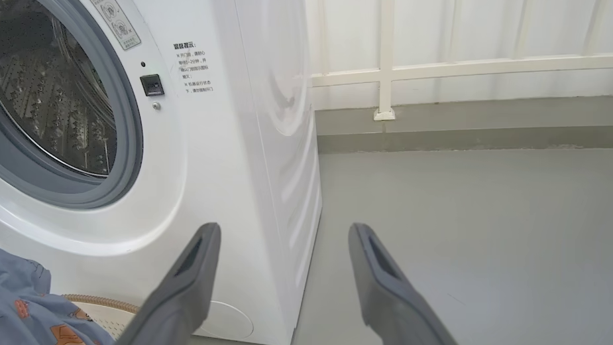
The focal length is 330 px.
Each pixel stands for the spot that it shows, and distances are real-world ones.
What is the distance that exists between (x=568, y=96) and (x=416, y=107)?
19.37 inches

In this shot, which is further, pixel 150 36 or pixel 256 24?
pixel 256 24

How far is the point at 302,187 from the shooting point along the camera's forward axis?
0.60 metres

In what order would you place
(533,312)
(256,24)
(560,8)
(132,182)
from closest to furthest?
(256,24) < (132,182) < (533,312) < (560,8)

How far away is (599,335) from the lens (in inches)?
20.78

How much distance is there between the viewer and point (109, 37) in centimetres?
31.4

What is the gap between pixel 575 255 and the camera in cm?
67.0

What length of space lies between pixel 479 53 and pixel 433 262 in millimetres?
735

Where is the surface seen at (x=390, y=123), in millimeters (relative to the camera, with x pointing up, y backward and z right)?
(168, -1171, 285)

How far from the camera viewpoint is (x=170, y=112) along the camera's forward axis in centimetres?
34.9

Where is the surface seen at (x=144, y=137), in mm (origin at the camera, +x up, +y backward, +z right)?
(41, -374, -190)

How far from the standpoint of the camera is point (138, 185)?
0.42 meters

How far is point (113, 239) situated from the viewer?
478 millimetres

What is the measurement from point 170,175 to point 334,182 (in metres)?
0.66

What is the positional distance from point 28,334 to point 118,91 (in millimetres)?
251

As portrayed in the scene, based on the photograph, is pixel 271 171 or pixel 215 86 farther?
pixel 271 171

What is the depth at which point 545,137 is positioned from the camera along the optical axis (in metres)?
1.03

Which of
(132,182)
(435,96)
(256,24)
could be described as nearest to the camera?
(256,24)

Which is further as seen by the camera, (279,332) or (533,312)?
(533,312)

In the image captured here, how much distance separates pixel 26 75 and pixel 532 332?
0.94m

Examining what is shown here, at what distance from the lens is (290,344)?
557 mm

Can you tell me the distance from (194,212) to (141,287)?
214 mm

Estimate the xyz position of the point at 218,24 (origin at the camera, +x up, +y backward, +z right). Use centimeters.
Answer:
(12.8, -28.2, -7.6)
